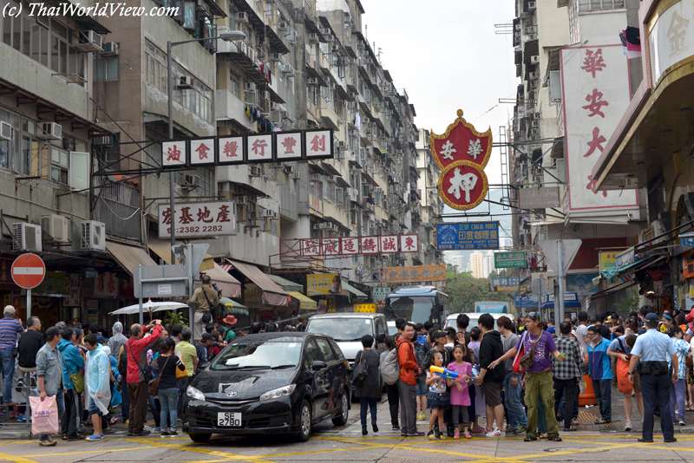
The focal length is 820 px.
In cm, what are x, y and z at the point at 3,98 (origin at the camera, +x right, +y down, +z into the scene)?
(-745, -288, 1770)

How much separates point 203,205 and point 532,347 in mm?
16478

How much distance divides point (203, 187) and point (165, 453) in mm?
20003

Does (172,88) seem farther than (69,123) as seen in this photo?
Yes

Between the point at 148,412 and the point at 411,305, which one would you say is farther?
the point at 411,305

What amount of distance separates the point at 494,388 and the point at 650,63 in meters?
7.69

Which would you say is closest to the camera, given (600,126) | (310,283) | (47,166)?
(47,166)

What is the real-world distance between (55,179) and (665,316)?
46.2ft

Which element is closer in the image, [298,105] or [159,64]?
[159,64]

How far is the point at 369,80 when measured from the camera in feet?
223

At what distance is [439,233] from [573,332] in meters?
17.1

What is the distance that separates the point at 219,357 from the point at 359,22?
62222 mm

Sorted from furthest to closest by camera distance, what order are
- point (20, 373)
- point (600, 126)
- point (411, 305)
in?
point (411, 305), point (600, 126), point (20, 373)

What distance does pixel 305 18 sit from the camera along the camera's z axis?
47.8m

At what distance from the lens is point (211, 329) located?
1582 cm

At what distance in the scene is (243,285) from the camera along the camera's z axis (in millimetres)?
32844

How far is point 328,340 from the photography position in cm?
1362

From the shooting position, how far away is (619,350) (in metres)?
12.3

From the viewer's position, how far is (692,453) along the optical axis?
31.4 ft

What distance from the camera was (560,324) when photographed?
11.9m

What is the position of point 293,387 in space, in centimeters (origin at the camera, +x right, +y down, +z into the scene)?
(-73, 212, 1116)

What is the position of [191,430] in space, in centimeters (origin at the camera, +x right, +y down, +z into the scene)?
(-211, 270, 1110)

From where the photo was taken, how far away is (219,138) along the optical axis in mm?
20375
